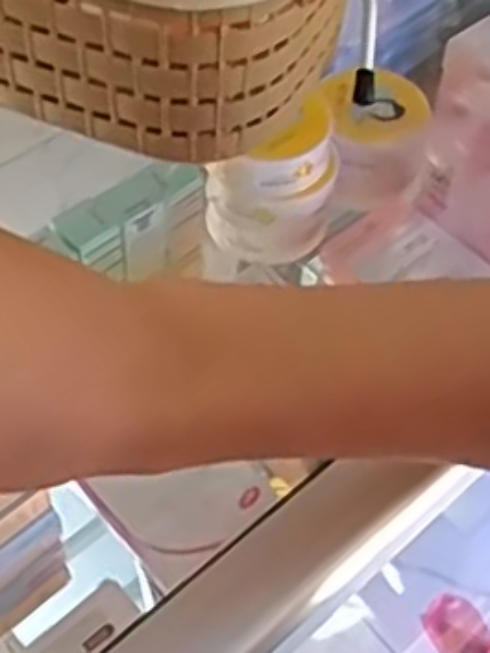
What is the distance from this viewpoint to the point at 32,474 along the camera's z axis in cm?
26.6

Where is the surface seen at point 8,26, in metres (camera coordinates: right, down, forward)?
(-0.091, -0.115, 0.404)

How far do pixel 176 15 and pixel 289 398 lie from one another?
15.7 centimetres

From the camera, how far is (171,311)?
0.28m

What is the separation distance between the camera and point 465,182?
0.63 metres

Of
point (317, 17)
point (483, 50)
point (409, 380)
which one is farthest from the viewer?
point (483, 50)

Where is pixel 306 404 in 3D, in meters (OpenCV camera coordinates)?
(0.016, 0.020, 0.286)

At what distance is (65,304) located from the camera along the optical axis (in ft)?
0.86

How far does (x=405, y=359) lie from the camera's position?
11.58 inches

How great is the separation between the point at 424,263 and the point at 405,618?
0.81 meters

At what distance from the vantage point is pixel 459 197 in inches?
25.07

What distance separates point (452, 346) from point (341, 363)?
0.03m

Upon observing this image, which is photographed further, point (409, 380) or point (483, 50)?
point (483, 50)

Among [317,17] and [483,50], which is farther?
[483,50]

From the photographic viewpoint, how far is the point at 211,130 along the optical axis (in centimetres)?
41.5

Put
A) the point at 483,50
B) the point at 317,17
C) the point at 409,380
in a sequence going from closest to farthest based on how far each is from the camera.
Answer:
the point at 409,380 < the point at 317,17 < the point at 483,50

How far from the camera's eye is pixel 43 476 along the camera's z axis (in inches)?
10.53

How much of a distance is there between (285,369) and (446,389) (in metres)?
0.04

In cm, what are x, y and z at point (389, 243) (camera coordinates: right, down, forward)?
(8.9, -5.2, 65.4)

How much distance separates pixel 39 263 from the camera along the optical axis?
0.26 m

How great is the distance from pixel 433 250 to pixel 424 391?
1.216ft
